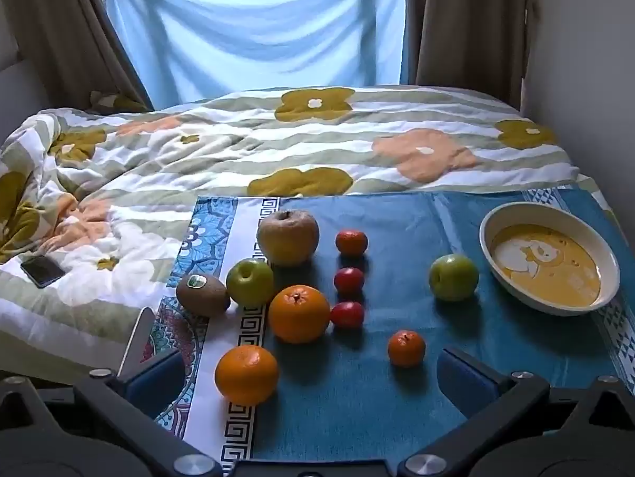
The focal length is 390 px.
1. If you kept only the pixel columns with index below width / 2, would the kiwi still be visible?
yes
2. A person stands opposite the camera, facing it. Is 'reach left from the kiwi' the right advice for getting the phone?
no
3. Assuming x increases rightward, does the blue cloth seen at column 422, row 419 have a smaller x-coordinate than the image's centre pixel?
no
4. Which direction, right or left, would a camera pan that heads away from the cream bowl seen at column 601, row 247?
left
